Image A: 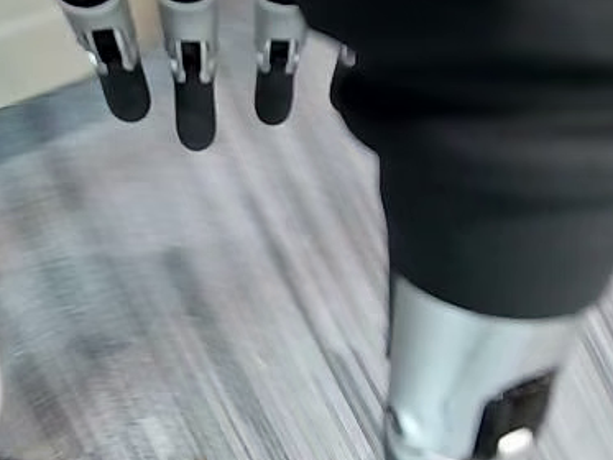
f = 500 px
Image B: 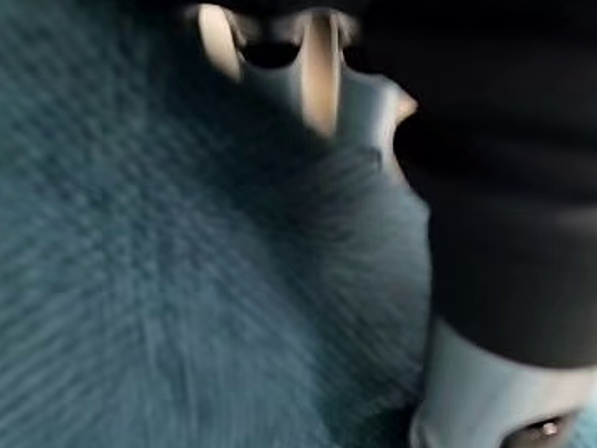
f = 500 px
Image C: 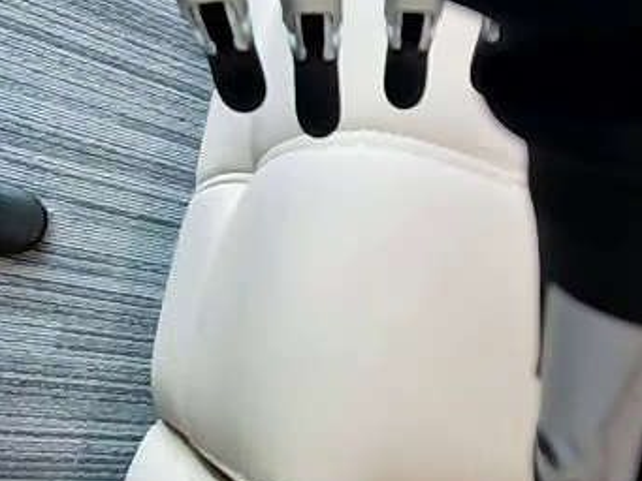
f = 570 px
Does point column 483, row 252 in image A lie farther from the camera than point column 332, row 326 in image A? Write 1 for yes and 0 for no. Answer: 0
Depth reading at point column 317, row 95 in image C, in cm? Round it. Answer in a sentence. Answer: It's 17 cm away.
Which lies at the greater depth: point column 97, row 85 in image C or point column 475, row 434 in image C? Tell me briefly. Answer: Point column 97, row 85 in image C.
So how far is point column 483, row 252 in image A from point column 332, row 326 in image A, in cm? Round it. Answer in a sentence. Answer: It comes to 54 cm.
